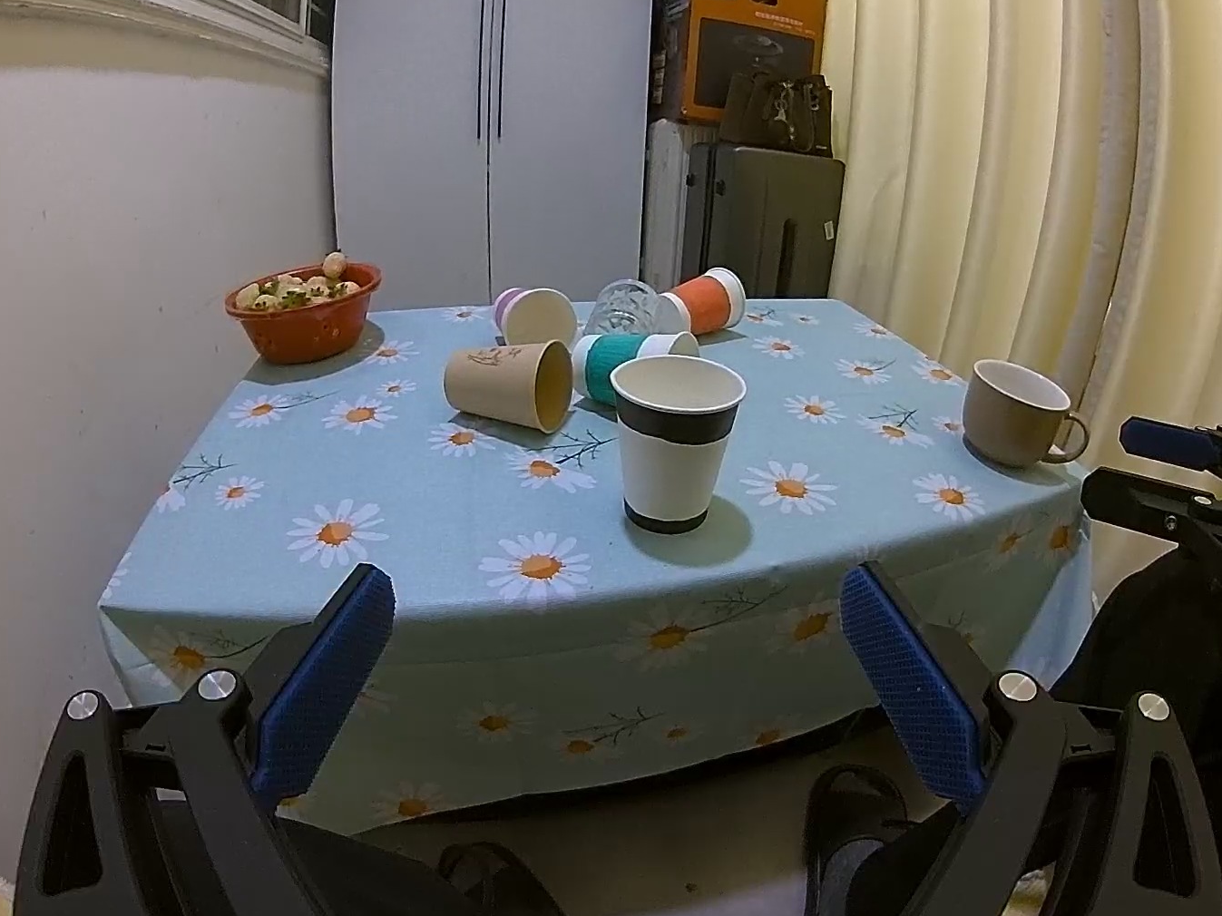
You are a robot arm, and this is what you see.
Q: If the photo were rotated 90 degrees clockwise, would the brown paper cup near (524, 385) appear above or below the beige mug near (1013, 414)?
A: above
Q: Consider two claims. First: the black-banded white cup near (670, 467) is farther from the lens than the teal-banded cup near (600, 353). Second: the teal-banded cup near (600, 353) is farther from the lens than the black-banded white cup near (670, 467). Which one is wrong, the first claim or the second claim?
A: the first claim
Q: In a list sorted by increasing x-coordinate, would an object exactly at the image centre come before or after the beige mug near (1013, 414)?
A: before
